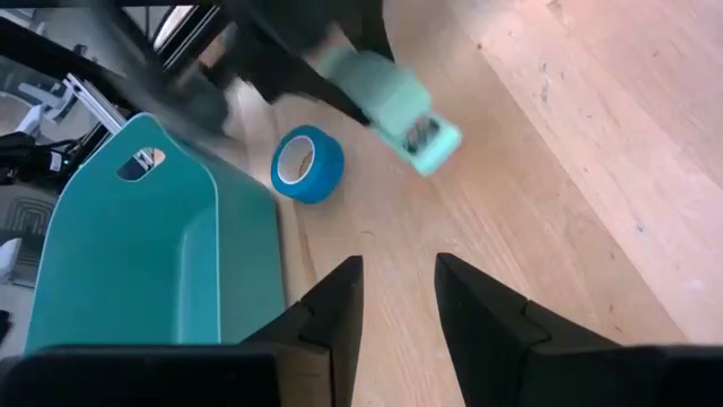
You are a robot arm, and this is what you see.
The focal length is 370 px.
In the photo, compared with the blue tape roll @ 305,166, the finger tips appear lower.
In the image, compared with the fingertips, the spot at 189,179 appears higher.
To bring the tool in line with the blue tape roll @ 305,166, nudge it left.
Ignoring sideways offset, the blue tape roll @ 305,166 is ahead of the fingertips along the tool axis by 8 inches.
